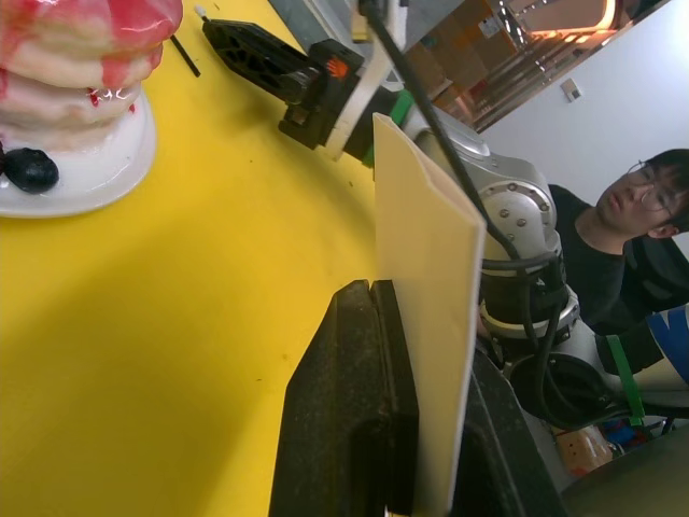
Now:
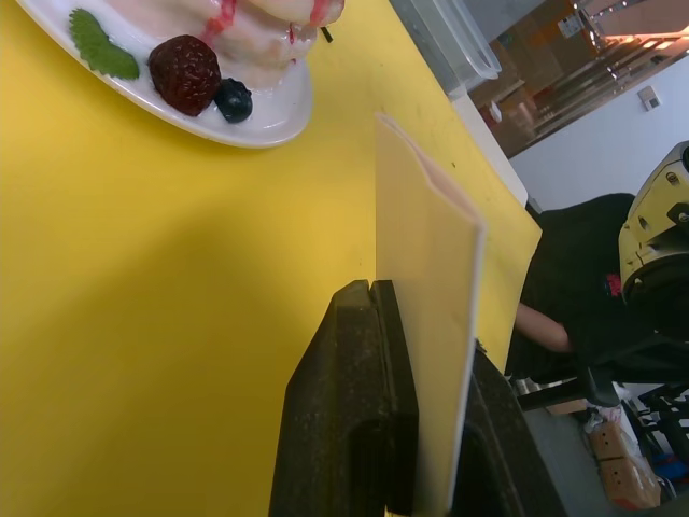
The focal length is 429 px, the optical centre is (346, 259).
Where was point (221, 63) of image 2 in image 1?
[12, 134]
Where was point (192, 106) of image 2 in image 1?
out of view
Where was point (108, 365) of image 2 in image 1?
out of view
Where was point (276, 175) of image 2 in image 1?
[113, 230]
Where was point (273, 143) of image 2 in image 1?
[88, 207]
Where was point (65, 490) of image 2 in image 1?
out of view
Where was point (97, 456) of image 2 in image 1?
out of view
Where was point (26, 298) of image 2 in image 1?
out of view
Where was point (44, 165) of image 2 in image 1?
out of view
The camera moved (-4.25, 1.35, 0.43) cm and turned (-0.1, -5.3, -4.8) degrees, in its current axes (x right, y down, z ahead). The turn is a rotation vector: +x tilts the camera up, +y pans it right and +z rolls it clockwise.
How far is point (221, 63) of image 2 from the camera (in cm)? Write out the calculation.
In image 1: (12, 134)
Lens distortion: small
Corrected for the turn = (12, 134) rotated by (0.1, 5.3, 4.8) degrees = (82, 117)
Disparity in x = 82 - 221 = -139 px
Pixels from centre = 82 - 346 = -264 px
Depth = (focal length * move right - pixels from centre * move ahead) / disparity = (429 * (-4.25) - (-264) * 0.43) / (-139) = (-1823.25 - (-113.52)) / (-139) = -1709.73 / (-139) = 12.3 cm
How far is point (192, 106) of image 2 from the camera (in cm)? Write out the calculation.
In image 1: out of view, so can't triangulate
Estimated depth ≈ 11.0 cm
